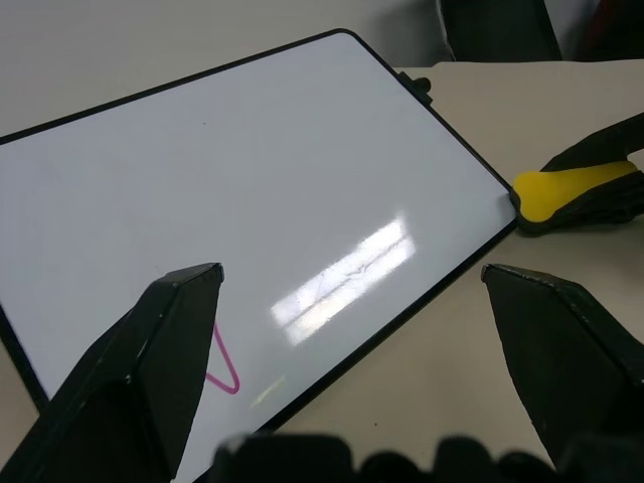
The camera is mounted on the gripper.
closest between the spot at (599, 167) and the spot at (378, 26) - the spot at (599, 167)
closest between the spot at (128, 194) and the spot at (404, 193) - the spot at (128, 194)
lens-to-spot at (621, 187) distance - 21.5 cm
